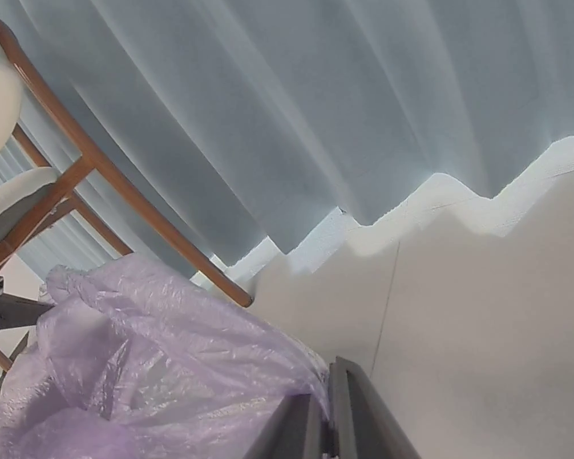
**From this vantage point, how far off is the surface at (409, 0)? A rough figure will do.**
259 millimetres from the camera.

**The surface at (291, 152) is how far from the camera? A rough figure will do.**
544 millimetres from the camera.

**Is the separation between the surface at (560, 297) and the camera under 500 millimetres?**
yes

